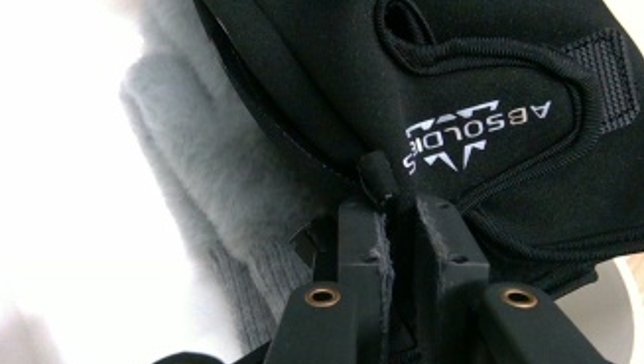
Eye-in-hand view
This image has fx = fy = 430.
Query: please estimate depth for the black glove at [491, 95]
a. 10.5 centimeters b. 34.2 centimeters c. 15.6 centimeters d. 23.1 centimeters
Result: a
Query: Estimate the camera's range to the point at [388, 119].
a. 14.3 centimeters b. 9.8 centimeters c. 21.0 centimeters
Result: b
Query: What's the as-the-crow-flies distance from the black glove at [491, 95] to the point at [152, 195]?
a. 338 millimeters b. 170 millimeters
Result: b
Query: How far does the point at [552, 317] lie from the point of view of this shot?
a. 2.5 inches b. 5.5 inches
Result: a
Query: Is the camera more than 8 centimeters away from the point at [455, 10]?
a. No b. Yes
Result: b
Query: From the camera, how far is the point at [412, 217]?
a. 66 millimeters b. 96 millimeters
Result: b
